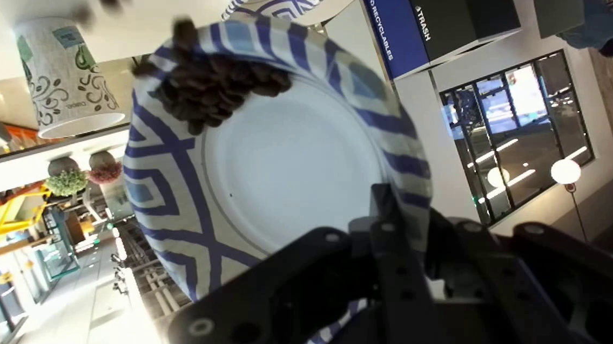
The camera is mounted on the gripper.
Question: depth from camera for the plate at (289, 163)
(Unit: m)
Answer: Depth: 0.203 m.

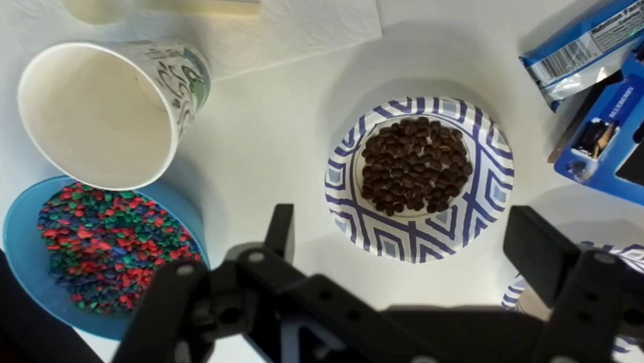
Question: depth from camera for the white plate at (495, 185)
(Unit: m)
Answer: Depth: 0.316 m.

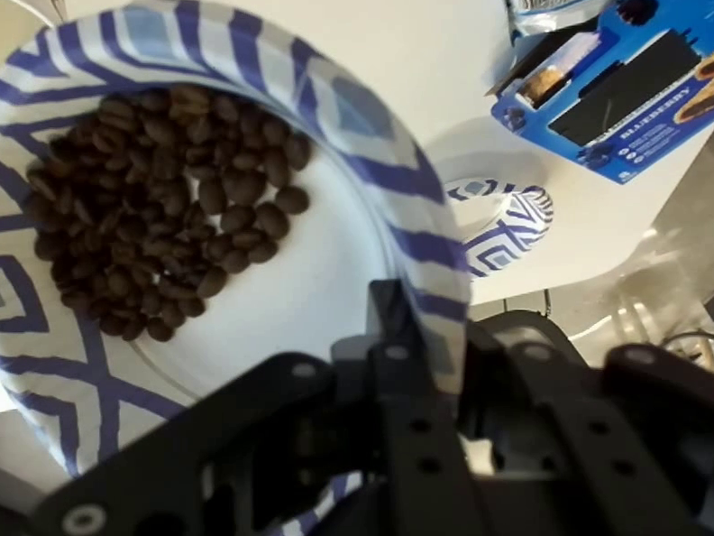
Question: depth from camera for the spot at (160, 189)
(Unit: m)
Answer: Depth: 0.183 m.

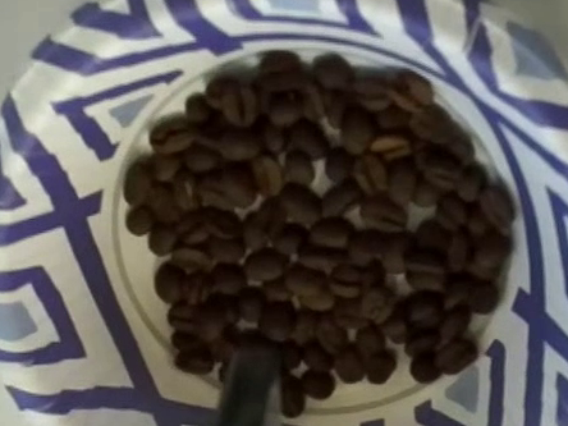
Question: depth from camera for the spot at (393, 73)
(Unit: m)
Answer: Depth: 0.213 m.

